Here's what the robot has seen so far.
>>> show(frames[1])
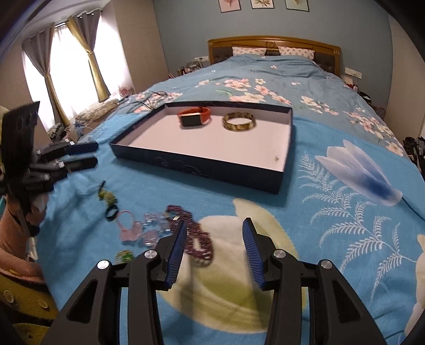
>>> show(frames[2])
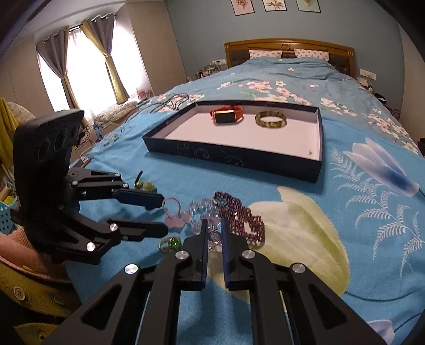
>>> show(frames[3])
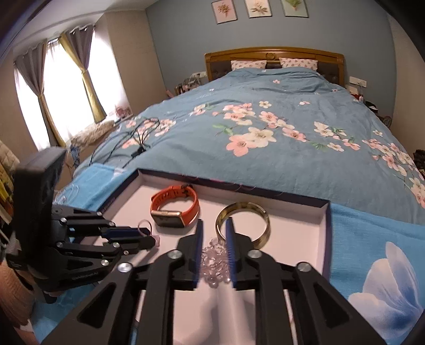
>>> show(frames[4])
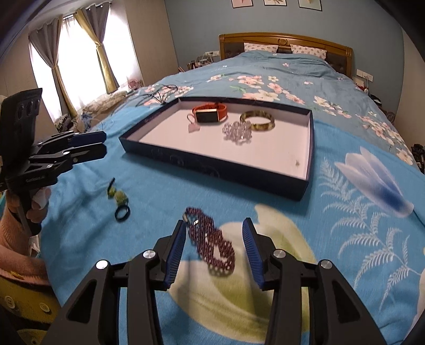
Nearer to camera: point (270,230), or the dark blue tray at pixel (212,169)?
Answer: Point (270,230).
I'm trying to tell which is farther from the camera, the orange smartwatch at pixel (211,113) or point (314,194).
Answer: The orange smartwatch at pixel (211,113).
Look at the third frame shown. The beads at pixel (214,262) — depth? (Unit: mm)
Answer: About 136 mm.
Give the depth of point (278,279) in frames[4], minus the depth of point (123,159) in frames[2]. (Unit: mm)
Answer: -241 mm.
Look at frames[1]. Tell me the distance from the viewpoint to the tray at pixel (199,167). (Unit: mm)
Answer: About 188 mm.
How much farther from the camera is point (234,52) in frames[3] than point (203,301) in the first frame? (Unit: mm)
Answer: 1457 mm.
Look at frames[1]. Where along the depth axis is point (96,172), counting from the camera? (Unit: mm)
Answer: About 252 mm.
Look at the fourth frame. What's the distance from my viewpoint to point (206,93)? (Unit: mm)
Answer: About 552 mm.
